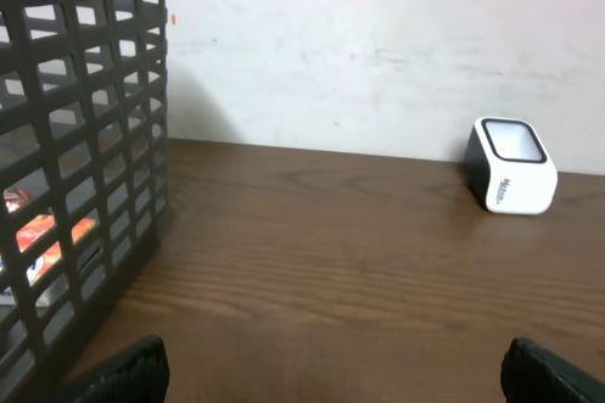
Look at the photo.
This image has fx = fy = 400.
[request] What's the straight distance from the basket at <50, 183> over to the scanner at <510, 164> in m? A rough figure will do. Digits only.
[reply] 0.44
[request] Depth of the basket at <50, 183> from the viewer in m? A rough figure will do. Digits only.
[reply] 0.21
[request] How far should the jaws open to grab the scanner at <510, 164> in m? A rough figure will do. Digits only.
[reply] 0.12
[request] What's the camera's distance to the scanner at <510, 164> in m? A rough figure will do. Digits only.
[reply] 0.46
